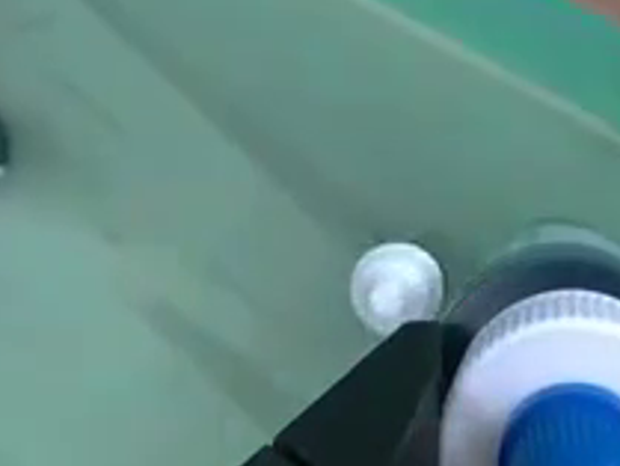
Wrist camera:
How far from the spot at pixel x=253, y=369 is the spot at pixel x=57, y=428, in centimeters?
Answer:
Just about 4.7 centimeters.
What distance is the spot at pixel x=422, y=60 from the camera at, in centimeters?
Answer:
Around 21.5 centimeters.
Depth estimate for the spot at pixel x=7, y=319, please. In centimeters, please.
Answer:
It's 23.5 centimeters away.
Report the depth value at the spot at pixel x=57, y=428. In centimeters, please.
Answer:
Somewhere near 23.4 centimeters.
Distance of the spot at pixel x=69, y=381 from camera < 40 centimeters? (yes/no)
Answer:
yes
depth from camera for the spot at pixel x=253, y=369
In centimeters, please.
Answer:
Approximately 22.5 centimeters.
